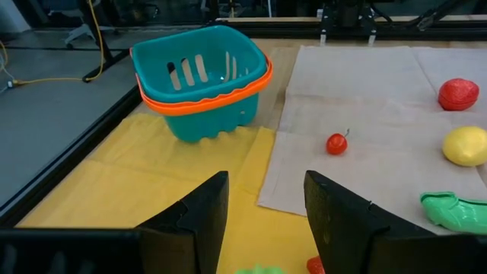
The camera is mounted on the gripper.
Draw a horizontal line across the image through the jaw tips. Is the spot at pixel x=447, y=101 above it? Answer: Yes.
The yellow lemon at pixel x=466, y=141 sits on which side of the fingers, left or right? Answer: I'm going with right.
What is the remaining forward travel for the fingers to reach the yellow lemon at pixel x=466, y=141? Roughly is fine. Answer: The yellow lemon at pixel x=466, y=141: 15 centimeters.
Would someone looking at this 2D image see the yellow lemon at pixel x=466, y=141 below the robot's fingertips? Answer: No.
